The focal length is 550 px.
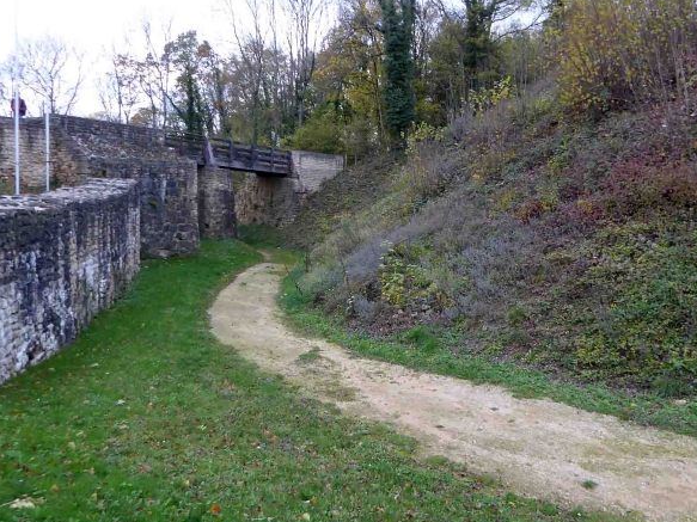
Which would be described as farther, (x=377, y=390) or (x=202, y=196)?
(x=202, y=196)

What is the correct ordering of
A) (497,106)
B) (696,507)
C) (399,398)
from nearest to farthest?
1. (696,507)
2. (399,398)
3. (497,106)

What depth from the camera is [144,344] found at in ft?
31.4

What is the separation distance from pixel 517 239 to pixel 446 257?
1.49 m

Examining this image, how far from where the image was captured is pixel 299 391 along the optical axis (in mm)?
7587

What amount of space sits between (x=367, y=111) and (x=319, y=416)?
25.7m

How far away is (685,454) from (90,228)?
990 cm

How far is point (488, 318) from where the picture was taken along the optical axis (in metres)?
9.30

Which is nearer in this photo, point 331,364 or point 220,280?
point 331,364

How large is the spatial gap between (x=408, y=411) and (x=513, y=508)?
93.1 inches

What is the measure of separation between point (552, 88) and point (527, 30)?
42.9 feet

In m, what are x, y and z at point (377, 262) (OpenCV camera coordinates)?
(0.65, 0.02, 12.52)

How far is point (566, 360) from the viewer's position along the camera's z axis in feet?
25.5

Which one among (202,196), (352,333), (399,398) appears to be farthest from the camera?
(202,196)

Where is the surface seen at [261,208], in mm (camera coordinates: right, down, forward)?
(-4613, -2795, 29195)

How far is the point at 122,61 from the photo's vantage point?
37.4 metres

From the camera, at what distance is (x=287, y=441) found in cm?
582

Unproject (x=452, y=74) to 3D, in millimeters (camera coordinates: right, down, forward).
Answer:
(5455, -9782, 28526)

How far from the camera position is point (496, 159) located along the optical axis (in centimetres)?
1494

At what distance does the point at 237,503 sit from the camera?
4.25 meters

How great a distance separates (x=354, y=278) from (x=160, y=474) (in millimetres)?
7903

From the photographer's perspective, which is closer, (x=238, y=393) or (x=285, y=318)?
(x=238, y=393)

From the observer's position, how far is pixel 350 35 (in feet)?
99.0
